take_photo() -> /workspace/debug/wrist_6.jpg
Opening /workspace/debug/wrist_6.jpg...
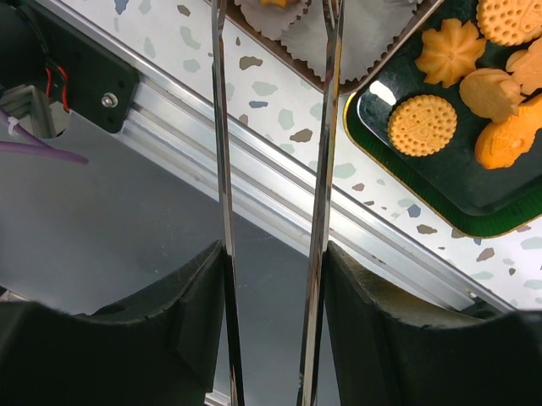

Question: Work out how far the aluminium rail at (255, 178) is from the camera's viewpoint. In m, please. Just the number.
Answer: 0.323

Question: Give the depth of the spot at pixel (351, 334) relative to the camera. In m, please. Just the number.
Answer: 0.093

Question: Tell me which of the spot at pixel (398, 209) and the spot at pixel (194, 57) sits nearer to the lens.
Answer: spot at pixel (194, 57)

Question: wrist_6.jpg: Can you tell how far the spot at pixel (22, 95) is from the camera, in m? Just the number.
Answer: 0.314

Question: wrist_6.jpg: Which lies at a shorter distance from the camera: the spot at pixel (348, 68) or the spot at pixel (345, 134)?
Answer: spot at pixel (348, 68)

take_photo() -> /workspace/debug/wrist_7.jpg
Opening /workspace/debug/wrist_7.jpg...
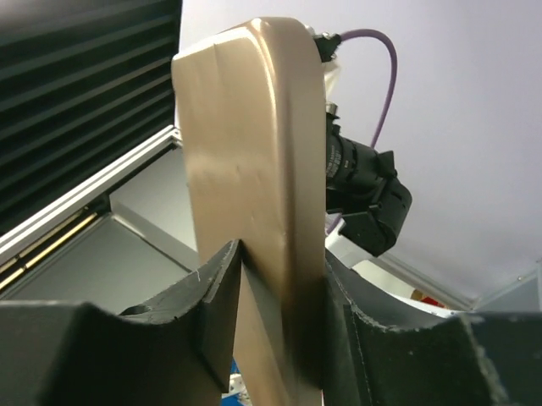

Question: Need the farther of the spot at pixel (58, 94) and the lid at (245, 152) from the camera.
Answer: spot at pixel (58, 94)

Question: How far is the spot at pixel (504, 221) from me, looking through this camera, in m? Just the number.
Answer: 0.661

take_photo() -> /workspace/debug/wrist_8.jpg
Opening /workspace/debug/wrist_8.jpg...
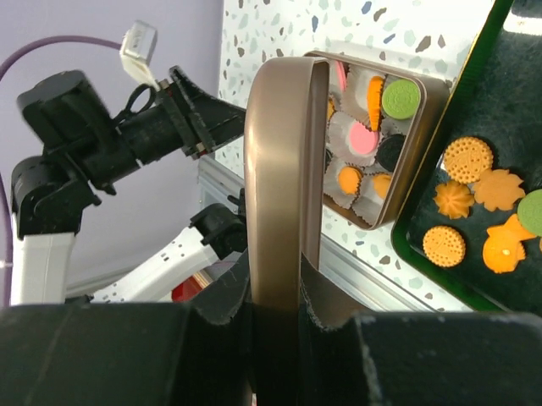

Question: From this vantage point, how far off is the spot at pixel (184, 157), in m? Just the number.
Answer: 0.800

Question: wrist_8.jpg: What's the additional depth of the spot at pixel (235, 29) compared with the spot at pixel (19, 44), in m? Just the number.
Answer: 0.103

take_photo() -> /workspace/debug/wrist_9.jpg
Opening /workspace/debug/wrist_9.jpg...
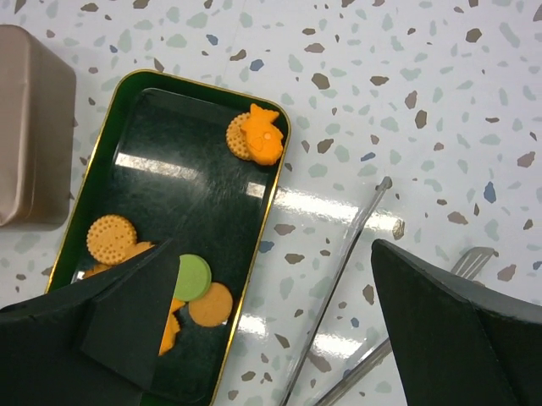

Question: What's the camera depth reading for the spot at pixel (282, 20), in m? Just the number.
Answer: 0.361

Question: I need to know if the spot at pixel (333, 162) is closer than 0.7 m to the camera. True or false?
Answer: true

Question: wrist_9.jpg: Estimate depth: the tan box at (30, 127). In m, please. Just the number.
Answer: 0.289

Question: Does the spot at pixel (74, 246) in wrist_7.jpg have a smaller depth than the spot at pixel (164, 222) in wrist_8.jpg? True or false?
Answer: false

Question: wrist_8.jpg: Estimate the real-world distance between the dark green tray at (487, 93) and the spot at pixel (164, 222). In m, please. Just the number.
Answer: 0.730

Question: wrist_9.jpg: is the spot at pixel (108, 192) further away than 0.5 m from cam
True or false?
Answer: false

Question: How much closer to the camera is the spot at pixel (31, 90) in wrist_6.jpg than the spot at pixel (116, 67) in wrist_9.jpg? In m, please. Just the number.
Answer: 0.047

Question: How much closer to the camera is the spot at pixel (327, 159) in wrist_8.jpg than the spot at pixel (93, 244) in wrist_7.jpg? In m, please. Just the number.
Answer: 1.659

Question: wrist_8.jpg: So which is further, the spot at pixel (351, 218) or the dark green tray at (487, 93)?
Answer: spot at pixel (351, 218)

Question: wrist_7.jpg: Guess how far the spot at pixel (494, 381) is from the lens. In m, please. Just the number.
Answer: 0.031

